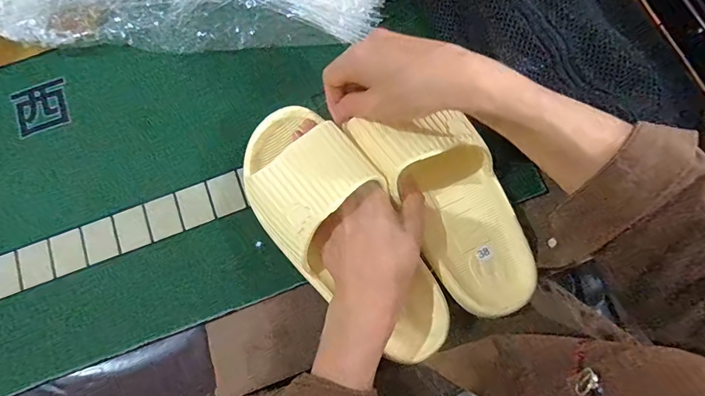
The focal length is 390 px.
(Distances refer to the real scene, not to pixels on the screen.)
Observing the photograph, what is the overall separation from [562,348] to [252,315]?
24.0 centimetres

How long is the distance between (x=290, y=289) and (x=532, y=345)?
198 millimetres

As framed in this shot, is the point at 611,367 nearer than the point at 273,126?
Yes

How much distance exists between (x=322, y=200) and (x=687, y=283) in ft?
0.794

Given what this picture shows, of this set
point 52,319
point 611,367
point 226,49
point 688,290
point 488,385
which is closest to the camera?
point 611,367

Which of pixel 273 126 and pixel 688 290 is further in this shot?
pixel 273 126

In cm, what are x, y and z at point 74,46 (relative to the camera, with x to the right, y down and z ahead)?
(-28.3, -15.5, 38.3)

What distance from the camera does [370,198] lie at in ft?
1.009

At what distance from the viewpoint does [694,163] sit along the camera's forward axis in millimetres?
238

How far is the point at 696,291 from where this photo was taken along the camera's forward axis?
25.2 centimetres

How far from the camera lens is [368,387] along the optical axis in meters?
0.277

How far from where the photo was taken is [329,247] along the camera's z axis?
1.020 feet

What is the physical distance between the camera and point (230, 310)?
0.342 m

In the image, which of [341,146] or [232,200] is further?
[232,200]

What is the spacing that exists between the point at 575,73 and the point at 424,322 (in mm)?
294

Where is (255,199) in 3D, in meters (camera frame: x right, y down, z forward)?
(-0.085, 0.001, 0.337)

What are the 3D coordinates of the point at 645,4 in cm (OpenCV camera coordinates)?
(25.6, -16.9, 35.2)

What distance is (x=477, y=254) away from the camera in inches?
13.45

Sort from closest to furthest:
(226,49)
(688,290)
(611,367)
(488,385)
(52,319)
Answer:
(611,367) < (688,290) < (488,385) < (52,319) < (226,49)

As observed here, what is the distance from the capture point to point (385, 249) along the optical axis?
294 millimetres

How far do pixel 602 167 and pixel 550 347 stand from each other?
0.126 meters

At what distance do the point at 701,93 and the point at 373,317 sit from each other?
326mm

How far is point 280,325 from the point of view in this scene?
1.133 feet
